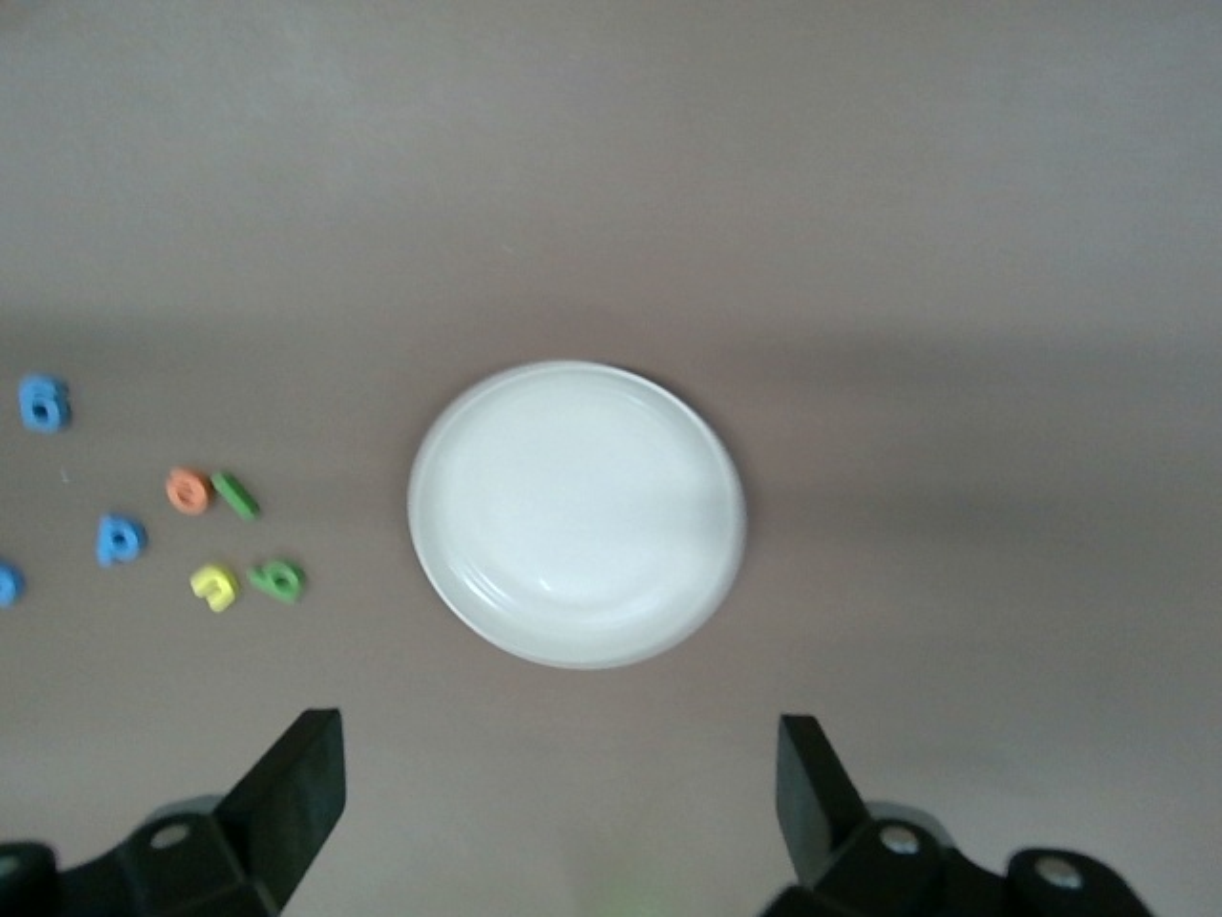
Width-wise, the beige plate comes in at 20.2 cm.
